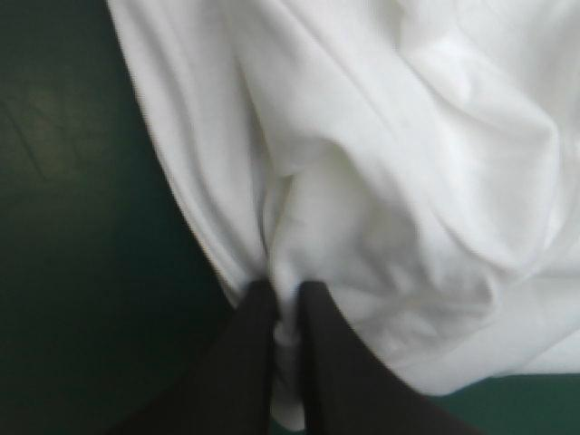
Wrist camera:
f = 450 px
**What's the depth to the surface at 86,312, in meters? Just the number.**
0.117

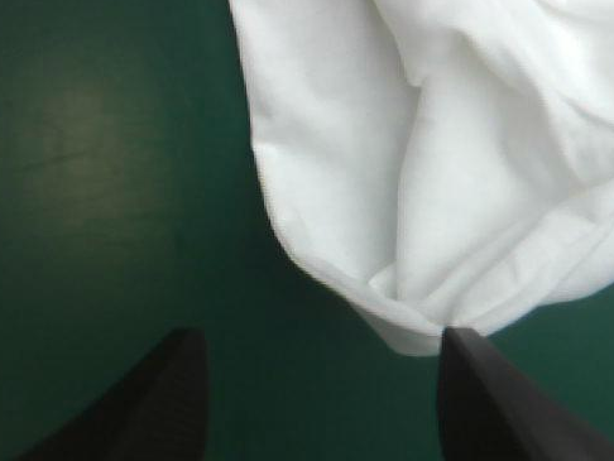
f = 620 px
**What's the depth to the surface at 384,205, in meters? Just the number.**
0.186

